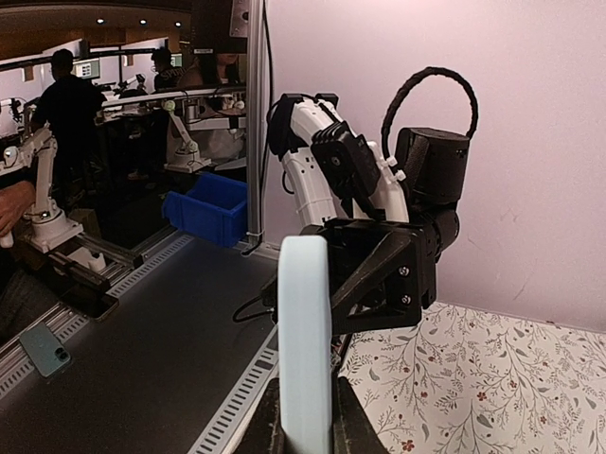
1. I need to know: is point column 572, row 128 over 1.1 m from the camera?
Nope.
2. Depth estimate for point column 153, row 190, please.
334.5 cm.
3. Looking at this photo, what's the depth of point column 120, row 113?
316.7 cm.
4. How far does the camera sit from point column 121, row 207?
289.0 cm.
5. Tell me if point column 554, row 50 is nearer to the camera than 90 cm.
Yep.
